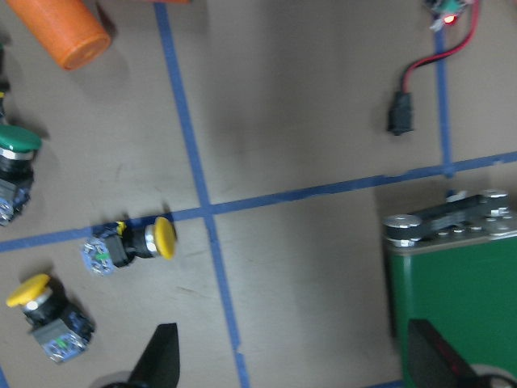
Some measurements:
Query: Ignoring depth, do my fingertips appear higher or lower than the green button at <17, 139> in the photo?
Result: lower
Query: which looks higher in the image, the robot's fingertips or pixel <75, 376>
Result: the robot's fingertips
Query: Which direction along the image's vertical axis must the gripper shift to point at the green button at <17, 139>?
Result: up
